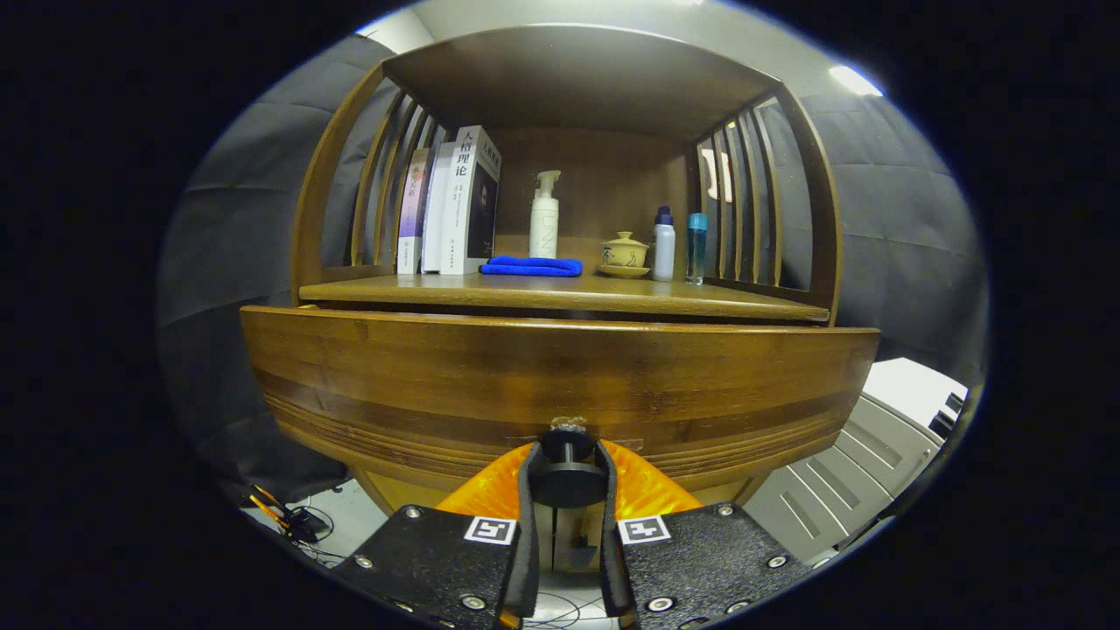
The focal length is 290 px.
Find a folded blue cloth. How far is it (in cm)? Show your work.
Position in the image: (532, 266)
Endpoints: (484, 264), (582, 269)
Size in pixels = sqrt((582 - 484)^2 + (269 - 264)^2) = 98 px
Real size ≈ 13.8 cm
Distance from the camera = focal length * real size / size in pixels = 290 * 13.8 / 98 = 40.8 cm
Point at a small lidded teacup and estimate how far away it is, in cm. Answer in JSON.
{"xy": [625, 254], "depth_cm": 41.5}
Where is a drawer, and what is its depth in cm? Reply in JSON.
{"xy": [560, 385], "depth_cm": 14.8}
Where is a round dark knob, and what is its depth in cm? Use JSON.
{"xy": [568, 469], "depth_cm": 11.1}
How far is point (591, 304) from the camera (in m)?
0.20
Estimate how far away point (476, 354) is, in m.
0.14
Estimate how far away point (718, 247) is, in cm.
43.9
